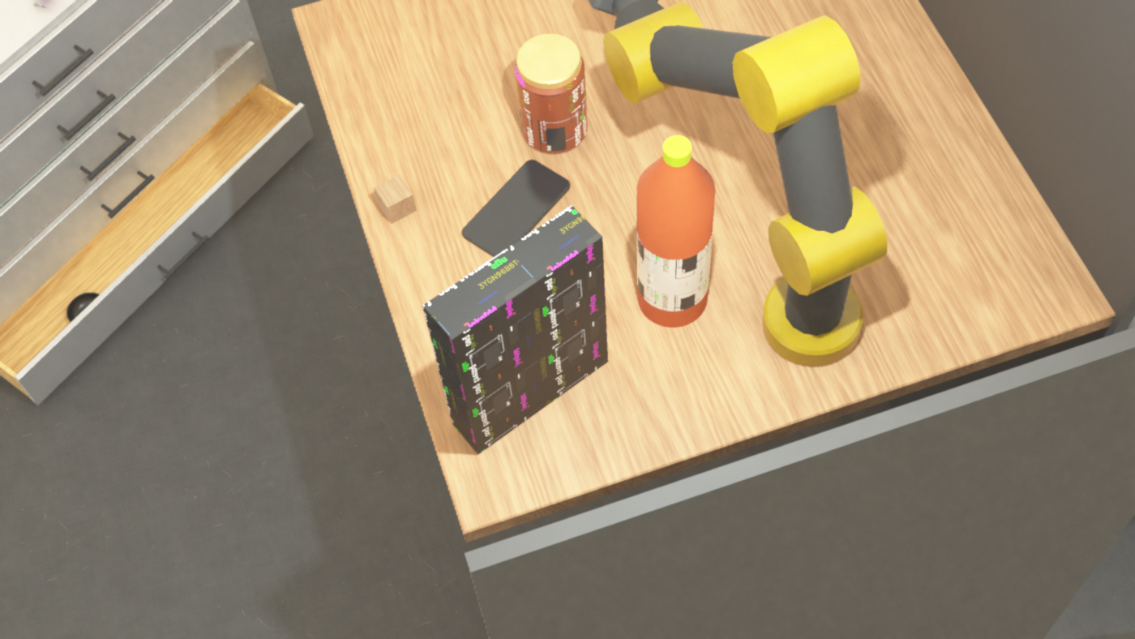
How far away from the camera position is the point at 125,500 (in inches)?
106.45

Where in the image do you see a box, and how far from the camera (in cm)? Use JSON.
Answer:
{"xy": [521, 328], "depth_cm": 158.7}

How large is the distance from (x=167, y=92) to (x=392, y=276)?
44.48 inches

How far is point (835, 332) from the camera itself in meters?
1.765

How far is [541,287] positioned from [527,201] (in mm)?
385

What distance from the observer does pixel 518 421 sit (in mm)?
1749

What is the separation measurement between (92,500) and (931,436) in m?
1.769

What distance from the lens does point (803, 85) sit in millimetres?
1493

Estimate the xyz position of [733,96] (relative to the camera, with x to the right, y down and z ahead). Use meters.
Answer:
(0.183, -0.246, 1.615)

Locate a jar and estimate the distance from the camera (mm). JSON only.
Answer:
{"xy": [551, 93], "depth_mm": 1850}

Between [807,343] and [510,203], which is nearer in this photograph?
[807,343]

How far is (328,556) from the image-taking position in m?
2.630

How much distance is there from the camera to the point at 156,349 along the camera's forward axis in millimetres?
2864

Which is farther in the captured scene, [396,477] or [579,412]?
[396,477]

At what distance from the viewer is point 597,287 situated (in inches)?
64.37

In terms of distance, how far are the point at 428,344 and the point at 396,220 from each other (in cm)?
19.2

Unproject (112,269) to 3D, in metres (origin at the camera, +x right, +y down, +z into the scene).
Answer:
(-0.913, -0.100, 2.942)

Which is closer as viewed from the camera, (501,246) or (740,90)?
(740,90)

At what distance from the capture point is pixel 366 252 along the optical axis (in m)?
2.957
